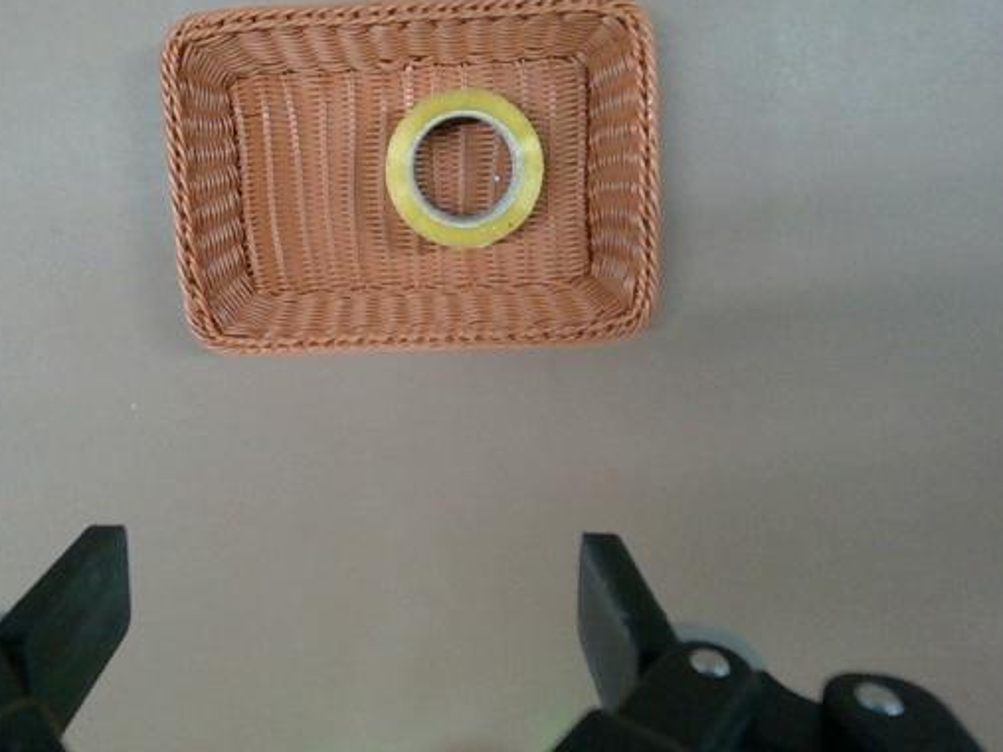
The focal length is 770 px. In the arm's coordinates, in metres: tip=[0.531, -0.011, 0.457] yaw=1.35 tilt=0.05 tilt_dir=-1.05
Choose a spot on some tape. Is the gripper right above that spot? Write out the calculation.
Tape: at (461, 103)
Going straight down, the gripper lands at: (413, 293)
Gap right in the image ≈ 0.038 m
Gap up in the image ≈ 0.143 m
Image right, in the arm's axes = (cos(yaw), sin(yaw)) = (cos(1.35), sin(1.35)) = (0.219, 0.976)
Image up, in the arm's axes = (-sin(yaw), cos(yaw)) = (-0.976, 0.219)
Move = gap right · image right + gap up · image up = 0.038 · (0.219, 0.976) + 0.143 · (-0.976, 0.219) = (-0.131, 0.068) m
Target = tip + move = (0.531, -0.011) + (-0.131, 0.068) = (0.400, 0.057) m
Distance to move = √((-0.131)² + 0.068²) = 0.148 m
Lined up (within 0.02 m)? 0.148 ≥ 0.02, so no
